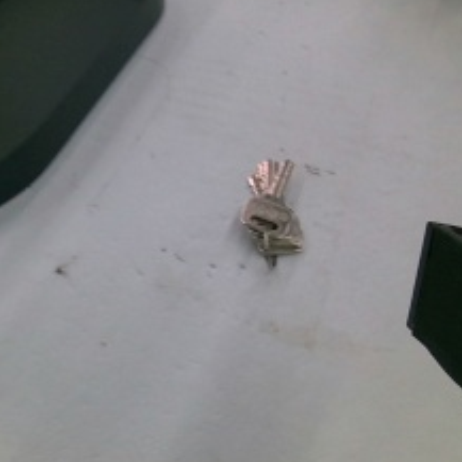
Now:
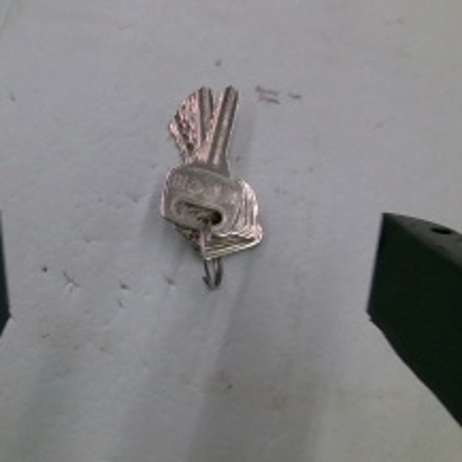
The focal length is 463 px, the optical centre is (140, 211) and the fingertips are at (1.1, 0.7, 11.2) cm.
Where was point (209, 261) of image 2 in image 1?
[268, 257]
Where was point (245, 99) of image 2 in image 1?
[298, 169]
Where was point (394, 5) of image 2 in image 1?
[400, 127]
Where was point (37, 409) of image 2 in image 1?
[151, 327]
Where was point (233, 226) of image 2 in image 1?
[285, 233]
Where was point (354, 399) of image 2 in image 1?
[360, 349]
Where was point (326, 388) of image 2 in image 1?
[342, 340]
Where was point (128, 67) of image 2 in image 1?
[225, 146]
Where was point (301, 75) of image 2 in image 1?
[335, 161]
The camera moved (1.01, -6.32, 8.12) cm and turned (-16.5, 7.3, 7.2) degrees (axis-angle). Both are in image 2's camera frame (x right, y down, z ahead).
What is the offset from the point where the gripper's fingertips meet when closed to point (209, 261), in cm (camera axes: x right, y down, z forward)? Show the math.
Same point in image 1: (268, 257)
Lens distortion: small
Corrected for the turn = (268, 257) rotated by (16.5, -7.3, -7.2) degrees = (204, 110)
Disparity in y = 110 − 261 = -151 px
Pixels from centre = 110 − 211 = -101 px
Depth = (focal length × move down − pixels from centre × move ahead) / disparity = (463 × (-6.32) − (-101) × 8.12) / (-151) = (-2926.16 − (-820.12)) / (-151) = -2106.04 / (-151) = 13.9 cm
Right of the camera = (x − centre x) × depth / focal length = (209 − 140) × 13.9 / 463 = 2.1 cm
Down from the camera = (y − centre y) × depth / focal length = (261 − 211) × 13.9 / 463 = 1.5 cm
From the fingertips = (right, down, depth) − fingertips = (2.1, 1.5, 13.9) − (1.1, 0.7, 11.2) = (1.0, 0.8, 2.7) cm
Would the fingertips close on that exact spot? no
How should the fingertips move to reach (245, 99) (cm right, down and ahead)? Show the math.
Same point in image 1: (298, 169)
Lens distortion: small
Corrected for the turn = (298, 169) rotated by (16.5, -7.3, -7.2) degrees = (228, 14)
Disparity in y = 14 − 99 = -85 px
Pixels from centre = 14 − 211 = -197 px
Depth = (focal length × move down − pixels from centre × move ahead) / disparity = (463 × (-6.32) − (-197) × 8.12) / (-85) = (-2926.16 − (-1599.64)) / (-85) = -1326.52 / (-85) = 15.6 cm
Right of the camera = (x − centre x) × depth / focal length = (245 − 140) × 15.6 / 463 = 3.5 cm
Down from the camera = (y − centre y) × depth / focal length = (99 − 211) × 15.6 / 463 = -3.8 cm
From the fingertips = (right, down, depth) − fingertips = (3.5, -3.8, 15.6) − (1.1, 0.7, 11.2) = (2.4, -4.5, 4.4) cm
Would the fingertips close on that exact spot? no
